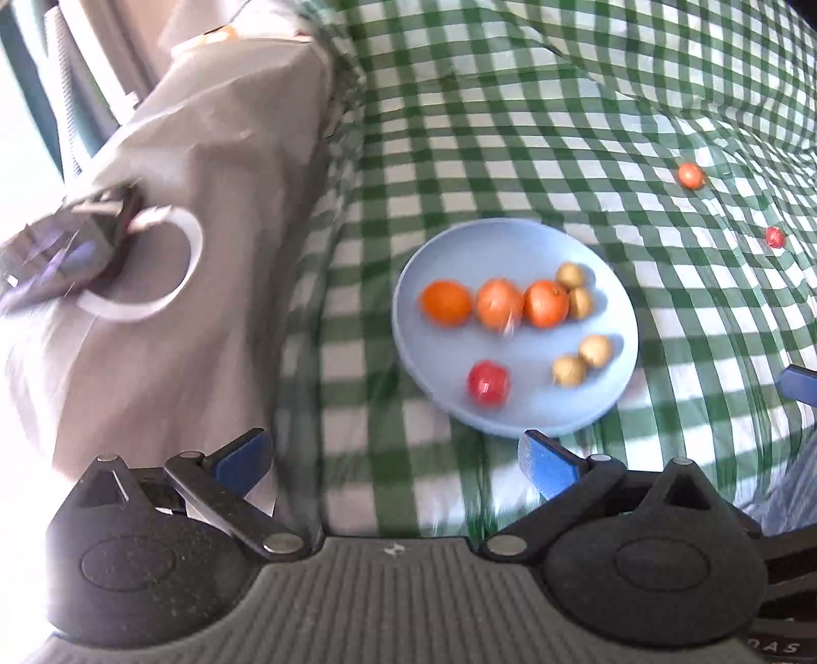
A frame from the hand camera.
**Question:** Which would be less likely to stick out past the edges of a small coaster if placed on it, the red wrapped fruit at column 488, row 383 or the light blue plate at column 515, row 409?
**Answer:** the red wrapped fruit

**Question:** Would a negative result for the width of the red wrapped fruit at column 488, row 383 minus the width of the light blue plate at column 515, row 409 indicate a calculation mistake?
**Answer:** no

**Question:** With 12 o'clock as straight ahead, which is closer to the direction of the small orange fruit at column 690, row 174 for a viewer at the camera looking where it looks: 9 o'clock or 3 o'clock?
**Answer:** 3 o'clock

